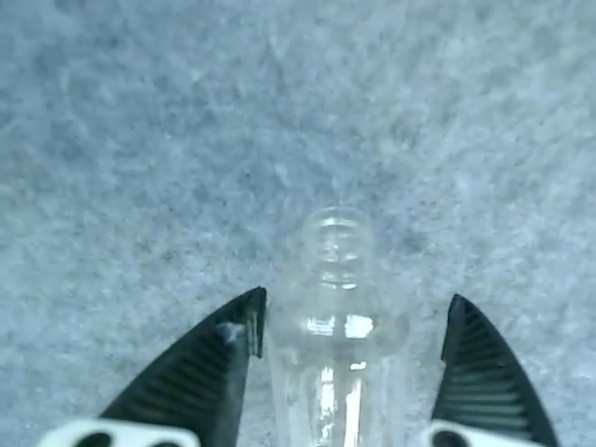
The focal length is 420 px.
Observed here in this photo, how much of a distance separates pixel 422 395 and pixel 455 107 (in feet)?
0.34

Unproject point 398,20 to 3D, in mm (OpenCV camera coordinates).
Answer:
(22, -51, 105)

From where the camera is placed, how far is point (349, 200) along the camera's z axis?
12.6cm

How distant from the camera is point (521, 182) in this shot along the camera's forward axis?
0.398 ft

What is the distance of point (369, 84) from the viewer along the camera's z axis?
112 millimetres

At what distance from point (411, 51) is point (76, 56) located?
88 mm

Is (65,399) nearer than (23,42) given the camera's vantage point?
No

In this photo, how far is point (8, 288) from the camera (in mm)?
146

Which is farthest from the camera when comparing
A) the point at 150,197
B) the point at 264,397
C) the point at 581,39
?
the point at 264,397

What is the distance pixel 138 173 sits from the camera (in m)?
0.13

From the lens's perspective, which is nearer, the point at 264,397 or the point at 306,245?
the point at 306,245

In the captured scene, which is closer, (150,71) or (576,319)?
(150,71)

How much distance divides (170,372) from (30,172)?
0.08 meters

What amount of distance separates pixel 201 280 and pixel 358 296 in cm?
5.2

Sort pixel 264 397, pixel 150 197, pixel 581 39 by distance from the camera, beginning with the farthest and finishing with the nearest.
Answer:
pixel 264 397 > pixel 150 197 > pixel 581 39

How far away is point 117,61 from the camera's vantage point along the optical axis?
0.368 feet

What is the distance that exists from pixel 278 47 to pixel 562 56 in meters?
0.07

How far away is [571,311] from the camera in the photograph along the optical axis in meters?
0.14

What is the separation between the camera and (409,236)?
0.13 metres

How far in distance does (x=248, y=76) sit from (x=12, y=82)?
0.07 meters

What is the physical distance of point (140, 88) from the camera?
115 mm

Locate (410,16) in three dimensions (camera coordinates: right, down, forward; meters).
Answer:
(0.025, -0.051, 0.105)

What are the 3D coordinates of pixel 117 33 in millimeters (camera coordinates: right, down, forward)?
(-50, -49, 109)
